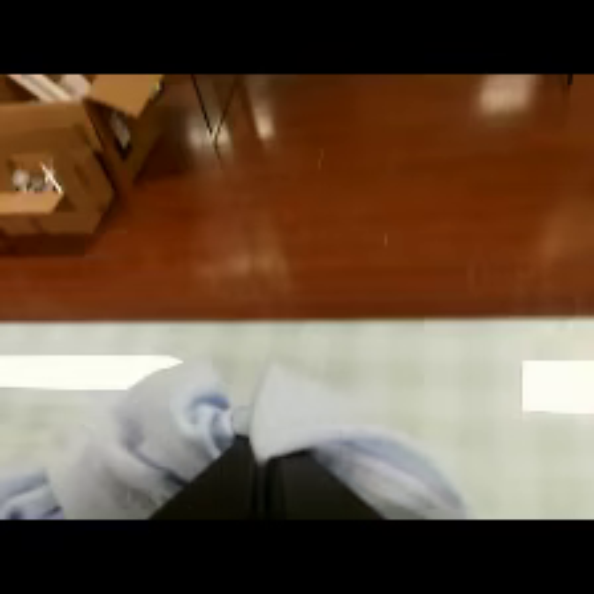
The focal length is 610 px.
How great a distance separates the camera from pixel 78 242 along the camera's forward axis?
1.027 meters

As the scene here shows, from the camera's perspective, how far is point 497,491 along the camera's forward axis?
59.8 cm

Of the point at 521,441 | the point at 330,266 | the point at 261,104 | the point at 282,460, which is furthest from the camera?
the point at 261,104

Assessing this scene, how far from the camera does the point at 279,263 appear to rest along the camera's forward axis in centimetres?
88.4

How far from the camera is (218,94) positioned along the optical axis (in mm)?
1260

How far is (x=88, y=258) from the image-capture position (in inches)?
39.13

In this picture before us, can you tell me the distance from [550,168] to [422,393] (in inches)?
17.35

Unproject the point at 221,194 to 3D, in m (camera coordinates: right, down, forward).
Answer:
(-0.062, -0.231, 1.027)

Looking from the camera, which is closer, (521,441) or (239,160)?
(521,441)

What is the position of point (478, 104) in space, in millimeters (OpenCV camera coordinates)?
(374, -384, 1034)

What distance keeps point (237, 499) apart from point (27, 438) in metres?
0.701

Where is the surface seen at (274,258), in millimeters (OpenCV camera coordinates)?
(24, -107, 896)

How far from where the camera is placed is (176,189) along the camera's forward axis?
1067mm

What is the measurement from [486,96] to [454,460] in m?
0.702

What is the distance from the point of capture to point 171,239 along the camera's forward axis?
976mm

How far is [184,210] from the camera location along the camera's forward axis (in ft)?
3.349

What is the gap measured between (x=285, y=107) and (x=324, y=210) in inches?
13.16

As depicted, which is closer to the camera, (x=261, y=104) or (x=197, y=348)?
(x=197, y=348)

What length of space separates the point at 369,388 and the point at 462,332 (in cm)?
13.4

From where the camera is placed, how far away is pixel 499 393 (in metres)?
0.670

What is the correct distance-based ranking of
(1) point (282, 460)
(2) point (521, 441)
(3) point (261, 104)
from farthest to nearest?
(3) point (261, 104) → (2) point (521, 441) → (1) point (282, 460)

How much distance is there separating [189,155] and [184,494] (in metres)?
1.059
